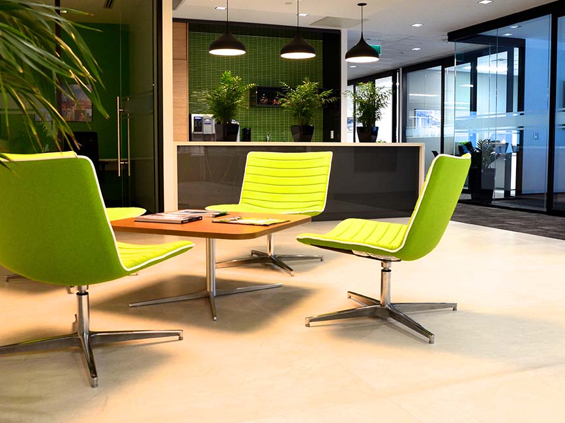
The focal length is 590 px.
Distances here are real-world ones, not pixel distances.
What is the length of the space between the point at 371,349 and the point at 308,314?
60 centimetres

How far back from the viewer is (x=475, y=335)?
2889 millimetres

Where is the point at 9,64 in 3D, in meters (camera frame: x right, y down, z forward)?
(-0.64, -0.34, 1.36)

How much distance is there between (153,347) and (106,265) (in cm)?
56

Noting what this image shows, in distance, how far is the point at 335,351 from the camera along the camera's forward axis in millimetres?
2636

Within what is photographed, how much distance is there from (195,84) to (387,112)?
6.59 m

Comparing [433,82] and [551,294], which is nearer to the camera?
[551,294]

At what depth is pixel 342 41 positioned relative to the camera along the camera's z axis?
1005cm

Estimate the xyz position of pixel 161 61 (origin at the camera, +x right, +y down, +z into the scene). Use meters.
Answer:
(-1.29, -1.61, 6.27)

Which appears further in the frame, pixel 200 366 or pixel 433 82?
pixel 433 82

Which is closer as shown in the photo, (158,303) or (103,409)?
(103,409)

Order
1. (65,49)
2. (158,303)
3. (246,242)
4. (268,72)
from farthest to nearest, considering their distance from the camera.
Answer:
(268,72) → (246,242) → (158,303) → (65,49)

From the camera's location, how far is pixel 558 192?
27.2ft

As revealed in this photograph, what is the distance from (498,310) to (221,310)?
1.53 m

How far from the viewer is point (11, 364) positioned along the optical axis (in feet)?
7.97

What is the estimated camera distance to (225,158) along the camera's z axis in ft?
21.3

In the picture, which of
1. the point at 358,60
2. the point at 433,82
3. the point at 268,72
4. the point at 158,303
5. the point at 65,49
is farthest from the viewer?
the point at 433,82

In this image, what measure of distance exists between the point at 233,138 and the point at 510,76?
4.59m

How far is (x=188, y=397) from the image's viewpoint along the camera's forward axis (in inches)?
83.7

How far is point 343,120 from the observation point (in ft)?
34.0

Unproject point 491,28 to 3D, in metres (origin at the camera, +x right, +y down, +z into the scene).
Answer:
(3.26, -2.85, 9.32)

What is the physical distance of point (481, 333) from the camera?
2922mm

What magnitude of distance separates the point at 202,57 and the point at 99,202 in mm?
8042
